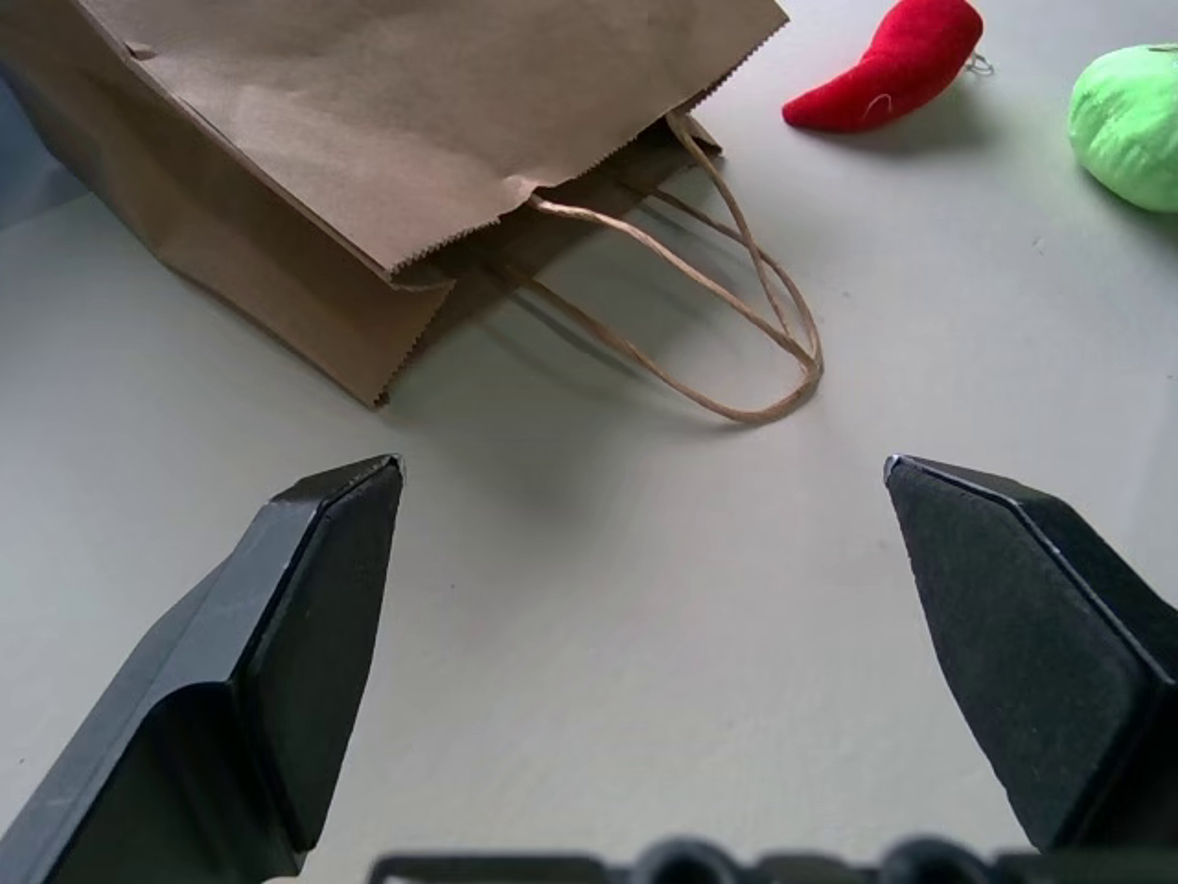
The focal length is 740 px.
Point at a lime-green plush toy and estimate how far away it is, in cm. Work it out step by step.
Location: (1123, 124)
Endpoints: (1123, 50), (1123, 197)
Size in the image = 197 - 50 = 147 px
Physical size ≈ 6.1 cm
Depth = focal length * physical size / size in the image = 740 * 6.1 / 147 = 30.7 cm
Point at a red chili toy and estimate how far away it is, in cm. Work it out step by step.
Location: (926, 37)
Endpoints: (867, 50), (918, 106)
Size in the image = sqrt((918 - 867)^2 + (106 - 50)^2) = 76 px
Physical size ≈ 3.4 cm
Depth = focal length * physical size / size in the image = 740 * 3.4 / 76 = 33.1 cm
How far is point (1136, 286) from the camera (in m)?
0.30
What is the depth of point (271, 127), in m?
0.17
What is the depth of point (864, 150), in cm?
32.7
